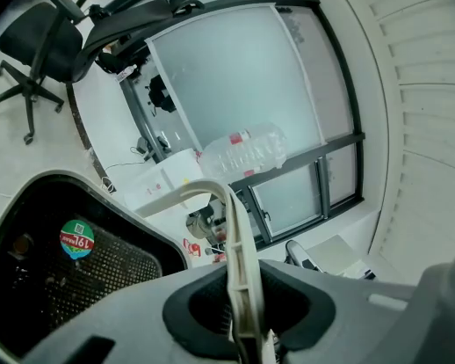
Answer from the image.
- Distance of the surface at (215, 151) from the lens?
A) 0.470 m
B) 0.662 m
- B) 0.662 m
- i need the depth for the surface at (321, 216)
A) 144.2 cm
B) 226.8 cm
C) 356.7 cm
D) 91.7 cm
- A) 144.2 cm
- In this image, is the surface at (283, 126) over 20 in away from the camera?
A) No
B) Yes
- B) Yes
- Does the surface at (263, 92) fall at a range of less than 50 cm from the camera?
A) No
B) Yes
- A) No
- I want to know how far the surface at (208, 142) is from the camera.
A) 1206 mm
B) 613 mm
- A) 1206 mm
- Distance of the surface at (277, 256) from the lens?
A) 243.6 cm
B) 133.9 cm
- B) 133.9 cm
